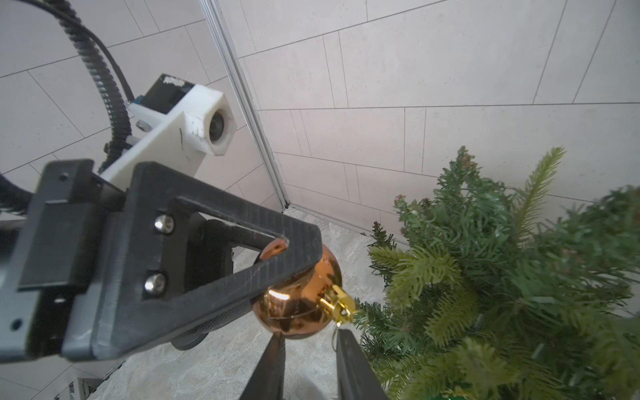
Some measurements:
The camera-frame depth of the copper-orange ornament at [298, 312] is ten centimetres.
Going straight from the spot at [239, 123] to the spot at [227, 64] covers fourteen centimetres.
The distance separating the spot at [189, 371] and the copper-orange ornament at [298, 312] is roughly fifty-seven centimetres.
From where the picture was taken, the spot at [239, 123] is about sixty-nine centimetres away.
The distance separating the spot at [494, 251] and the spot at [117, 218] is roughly twenty-one centimetres.
